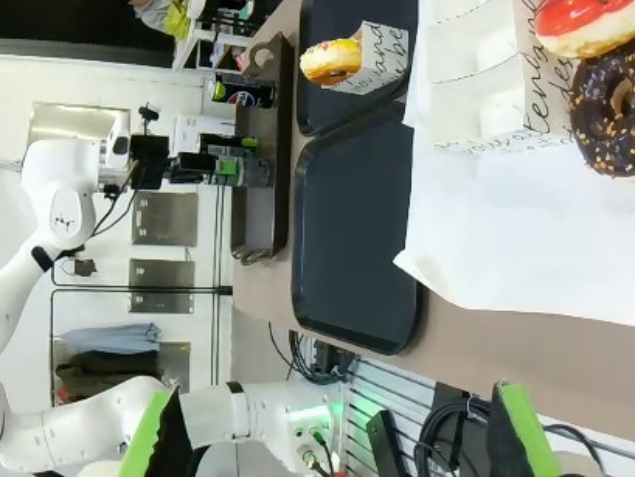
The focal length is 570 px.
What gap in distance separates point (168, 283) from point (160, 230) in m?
0.409

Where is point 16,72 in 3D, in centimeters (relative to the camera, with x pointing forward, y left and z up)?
(381.3, 230.9, 128.6)

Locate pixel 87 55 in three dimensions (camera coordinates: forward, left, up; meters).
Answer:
(3.998, 1.776, 1.426)

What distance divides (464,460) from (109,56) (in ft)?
13.799

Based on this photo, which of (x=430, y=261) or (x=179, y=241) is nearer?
(x=430, y=261)

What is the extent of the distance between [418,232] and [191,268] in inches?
156.58

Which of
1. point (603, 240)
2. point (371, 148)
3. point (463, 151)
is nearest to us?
point (603, 240)

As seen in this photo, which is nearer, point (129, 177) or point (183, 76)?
point (129, 177)

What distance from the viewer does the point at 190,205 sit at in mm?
4289

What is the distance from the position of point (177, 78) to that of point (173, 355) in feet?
7.074

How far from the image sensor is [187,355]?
4.259 metres

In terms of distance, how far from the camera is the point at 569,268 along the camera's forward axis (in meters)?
0.349

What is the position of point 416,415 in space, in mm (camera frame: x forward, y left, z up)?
(765, -141, -249)

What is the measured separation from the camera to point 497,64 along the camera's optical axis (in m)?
0.370

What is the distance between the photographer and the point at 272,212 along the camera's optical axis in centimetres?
91.7

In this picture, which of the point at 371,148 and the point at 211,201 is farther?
the point at 211,201

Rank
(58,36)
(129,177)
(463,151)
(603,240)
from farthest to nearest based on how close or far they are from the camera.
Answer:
(58,36), (129,177), (463,151), (603,240)

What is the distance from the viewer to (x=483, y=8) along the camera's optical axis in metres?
0.392

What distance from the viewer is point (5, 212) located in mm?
3792

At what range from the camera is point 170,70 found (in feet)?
13.852

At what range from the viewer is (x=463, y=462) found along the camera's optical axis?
65.7cm

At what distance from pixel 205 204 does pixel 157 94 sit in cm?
94.6

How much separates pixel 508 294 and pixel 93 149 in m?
0.686
